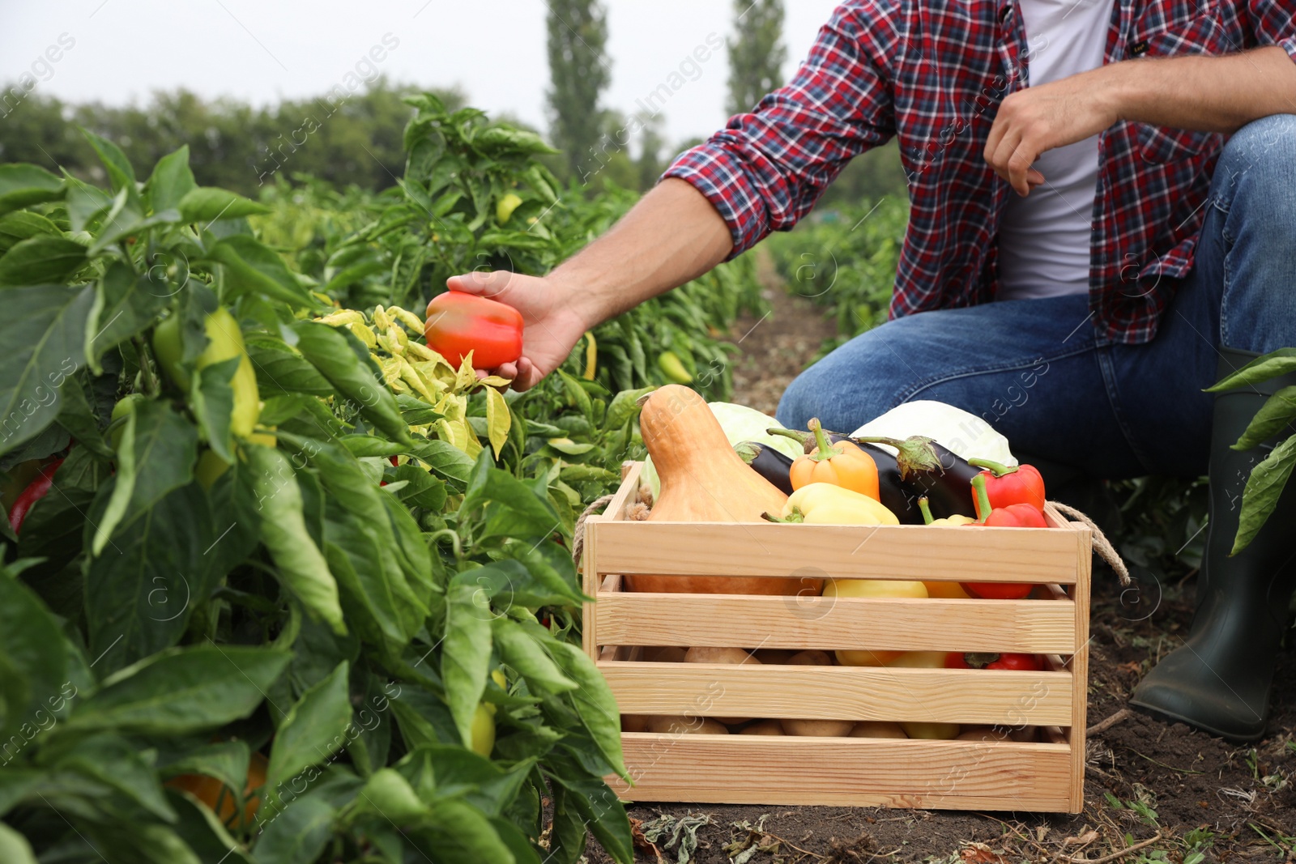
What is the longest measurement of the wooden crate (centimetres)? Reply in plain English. In the real world, the longest dimension of the wooden crate is about 39 centimeters.
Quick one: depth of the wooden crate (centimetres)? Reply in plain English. The camera sees the wooden crate at a depth of 105 centimeters.
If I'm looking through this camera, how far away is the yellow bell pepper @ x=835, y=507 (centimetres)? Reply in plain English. The distance between the camera and the yellow bell pepper @ x=835, y=507 comes out to 107 centimeters.
